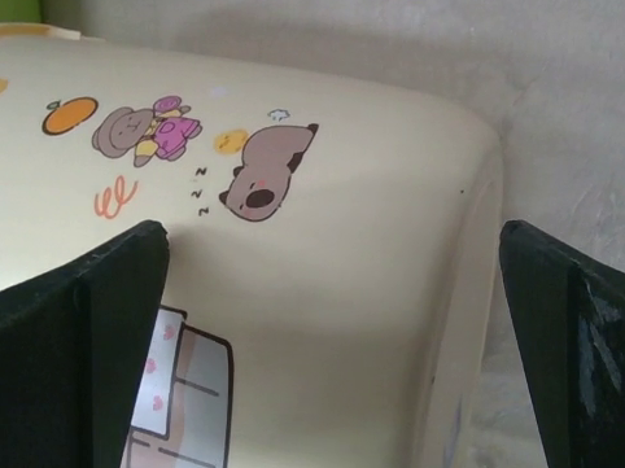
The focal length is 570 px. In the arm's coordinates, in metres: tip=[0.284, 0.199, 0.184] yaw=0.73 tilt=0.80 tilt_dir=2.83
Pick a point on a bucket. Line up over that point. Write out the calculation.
Bucket: pixel (29, 135)
Spot straight below the gripper: (333, 231)
Error right in the picture ~ -0.112 m
Error up in the picture ~ 0.019 m
Picture right, in the arm's axes = (cos(yaw), sin(yaw)) = (cos(0.73), sin(0.73)) = (0.745, 0.667)
Picture up, in the arm's axes = (-sin(yaw), cos(yaw)) = (-0.667, 0.745)
Move = error right * picture right + error up * picture up = -0.112 * (0.745, 0.667) + 0.019 * (-0.667, 0.745) = (-0.096, -0.061) m
Target = tip + move = (0.284, 0.199) + (-0.096, -0.061) = (0.188, 0.138) m
Length of the move = sqrt((-0.096)**2 + (-0.061)**2) = 0.114 m
Lined up before moving (within 0.02 m)? 0.114 >= 0.02, so no
